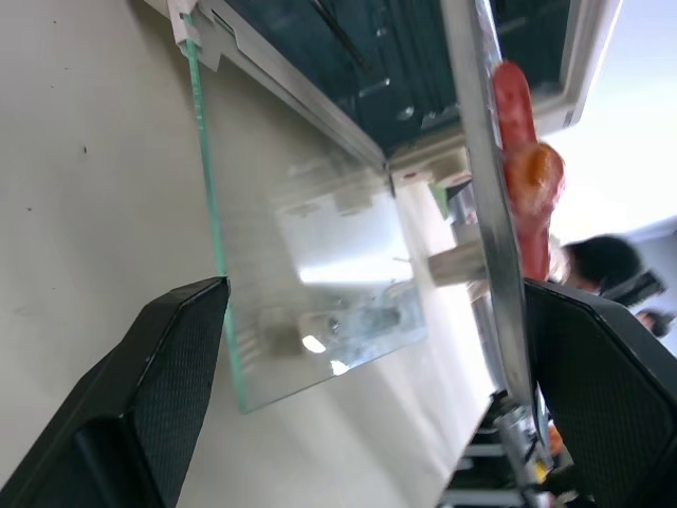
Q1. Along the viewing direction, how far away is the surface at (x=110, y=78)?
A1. 147 mm.

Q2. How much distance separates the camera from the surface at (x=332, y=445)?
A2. 213 mm.

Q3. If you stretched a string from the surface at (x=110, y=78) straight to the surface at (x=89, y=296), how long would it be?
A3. 80 mm.

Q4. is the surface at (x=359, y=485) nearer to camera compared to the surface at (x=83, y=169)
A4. No.

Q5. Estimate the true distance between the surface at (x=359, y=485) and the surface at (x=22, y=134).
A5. 220 mm.

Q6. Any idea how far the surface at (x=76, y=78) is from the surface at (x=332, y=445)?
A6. 194 mm.

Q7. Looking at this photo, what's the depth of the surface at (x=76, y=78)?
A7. 137 mm.

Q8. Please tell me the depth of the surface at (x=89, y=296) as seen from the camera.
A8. 121 mm.

